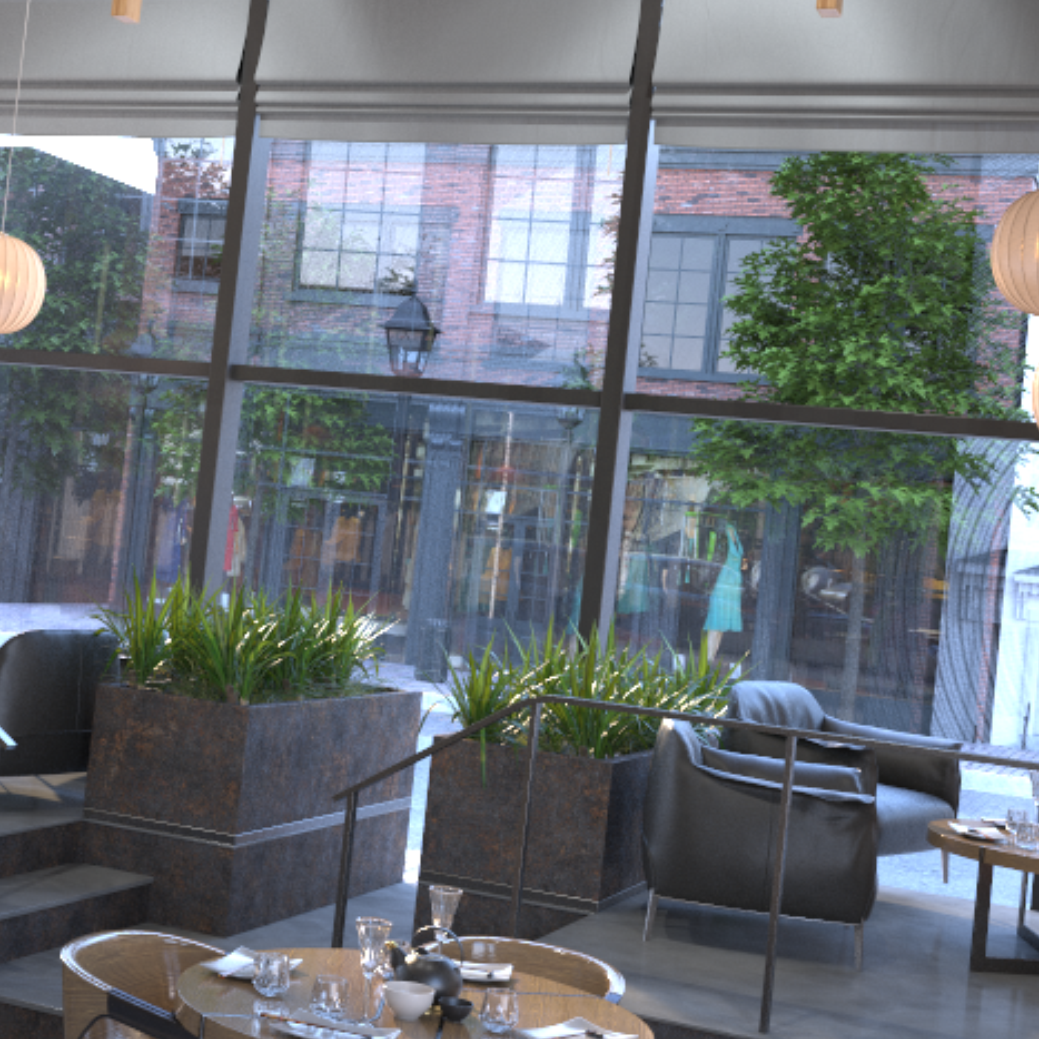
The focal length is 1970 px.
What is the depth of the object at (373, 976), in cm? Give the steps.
Endpoints: (372, 916), (373, 1024)
Physical size ≈ 23.5 cm
Size in pixels = √((373 − 372)² + (1024 − 916)²) = 108 px
Distance from the camera = focal length × physical size / size in pixels = 1970 × 23.5 / 108 = 428.7 cm
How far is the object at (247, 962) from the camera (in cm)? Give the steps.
Endpoints: (198, 964), (303, 964)
Physical size ≈ 24.6 cm
Size in pixels = 303 − 198 = 105 px
Distance from the camera = focal length × physical size / size in pixels = 1970 × 24.6 / 105 = 461.5 cm
